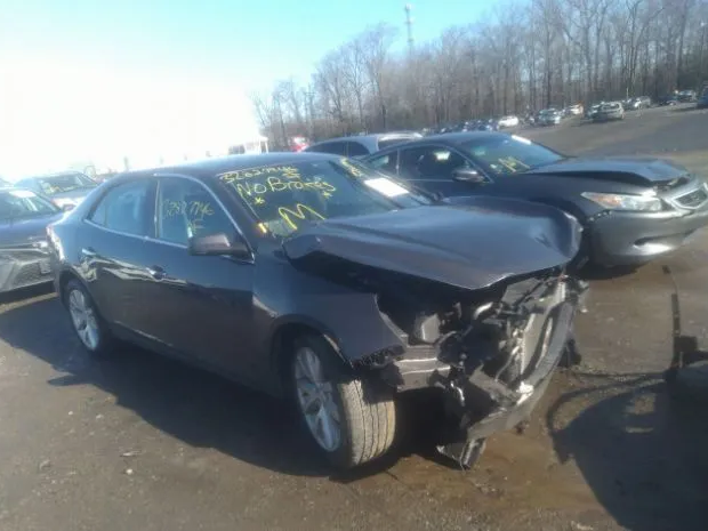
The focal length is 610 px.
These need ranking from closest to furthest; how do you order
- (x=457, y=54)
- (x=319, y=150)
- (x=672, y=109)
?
(x=319, y=150)
(x=672, y=109)
(x=457, y=54)

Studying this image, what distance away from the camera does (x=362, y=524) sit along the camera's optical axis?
2.73 metres

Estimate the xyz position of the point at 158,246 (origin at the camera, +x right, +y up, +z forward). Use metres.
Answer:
(-1.33, 0.13, 4.15)

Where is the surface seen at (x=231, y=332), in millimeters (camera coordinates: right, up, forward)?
(-710, -389, 3542)

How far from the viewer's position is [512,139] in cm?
745

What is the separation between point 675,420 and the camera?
3.27m

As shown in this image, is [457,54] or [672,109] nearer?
[672,109]

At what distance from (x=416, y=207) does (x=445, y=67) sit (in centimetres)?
7928

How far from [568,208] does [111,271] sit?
13.0 feet

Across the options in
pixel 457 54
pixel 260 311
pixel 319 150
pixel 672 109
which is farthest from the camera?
pixel 457 54

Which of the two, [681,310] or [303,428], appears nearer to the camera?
[303,428]

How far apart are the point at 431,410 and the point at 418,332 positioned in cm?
107

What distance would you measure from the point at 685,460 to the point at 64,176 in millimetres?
14088

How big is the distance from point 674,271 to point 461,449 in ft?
13.2

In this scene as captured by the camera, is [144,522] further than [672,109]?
No

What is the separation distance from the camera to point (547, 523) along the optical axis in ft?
8.54

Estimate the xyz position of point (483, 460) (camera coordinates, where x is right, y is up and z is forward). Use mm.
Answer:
(666, -1004, 3155)

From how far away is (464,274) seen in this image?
2642 millimetres

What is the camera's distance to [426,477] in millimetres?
3040

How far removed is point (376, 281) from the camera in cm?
294

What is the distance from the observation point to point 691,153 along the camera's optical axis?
16722mm

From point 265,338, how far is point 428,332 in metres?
0.95

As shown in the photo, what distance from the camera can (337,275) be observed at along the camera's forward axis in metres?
3.02
